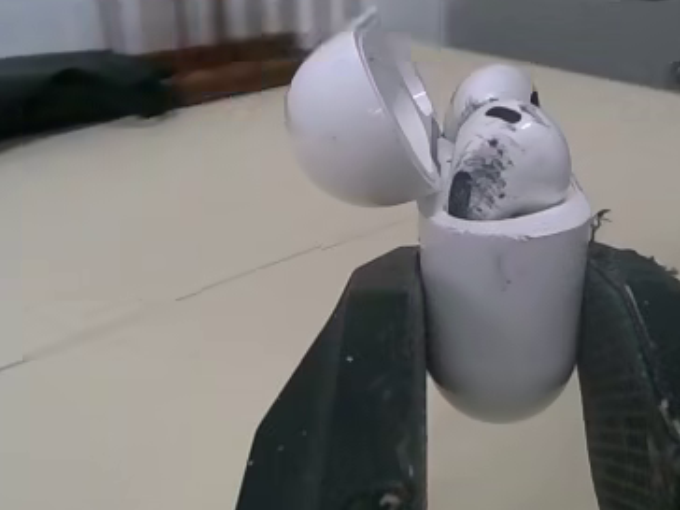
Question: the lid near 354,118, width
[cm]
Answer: 1.7 cm

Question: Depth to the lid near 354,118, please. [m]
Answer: 0.078 m

